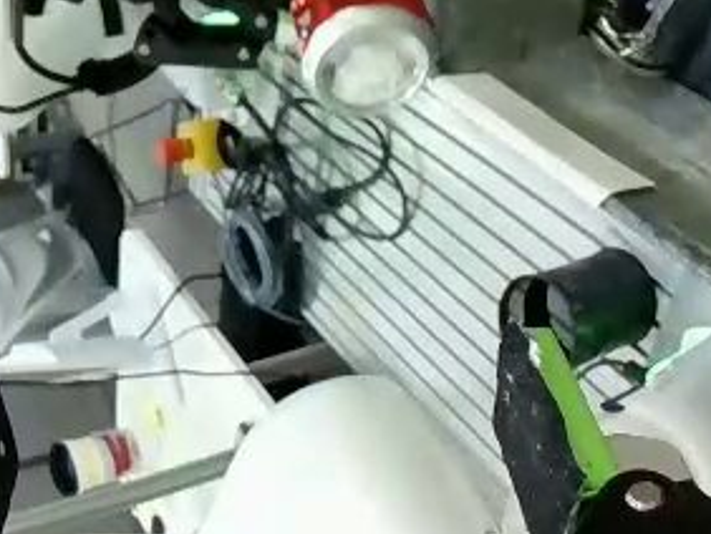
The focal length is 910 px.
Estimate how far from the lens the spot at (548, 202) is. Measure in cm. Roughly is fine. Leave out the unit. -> 79
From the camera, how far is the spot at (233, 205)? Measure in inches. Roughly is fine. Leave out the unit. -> 48
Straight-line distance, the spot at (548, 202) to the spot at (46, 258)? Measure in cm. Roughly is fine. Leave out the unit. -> 239
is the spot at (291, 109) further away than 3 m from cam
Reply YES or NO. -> NO
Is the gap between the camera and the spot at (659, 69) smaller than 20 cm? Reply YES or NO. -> NO
